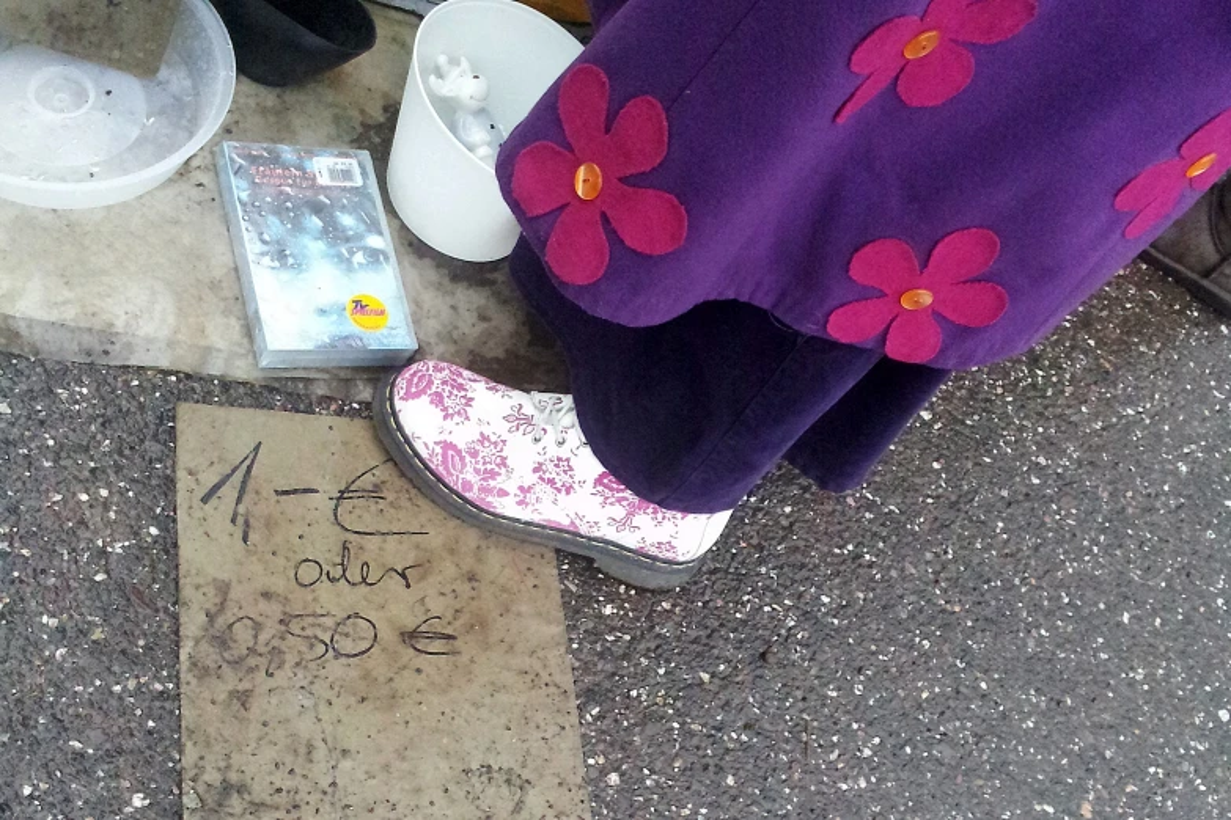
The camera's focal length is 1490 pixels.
- Grasp planning: width of the pink felt flower @ (599,179) in inches?
- 4.6in.
- Does the pink felt flower @ (599,179) or the boot sole @ (518,528) sit farther from the camera?
- The boot sole.
- I'd like to know the width of the white floral boot @ (530,475). Measure in inches.
- 4.6in.
- Along its longest axis, how long is the white floral boot @ (530,475) in inches?
- 11.0in.
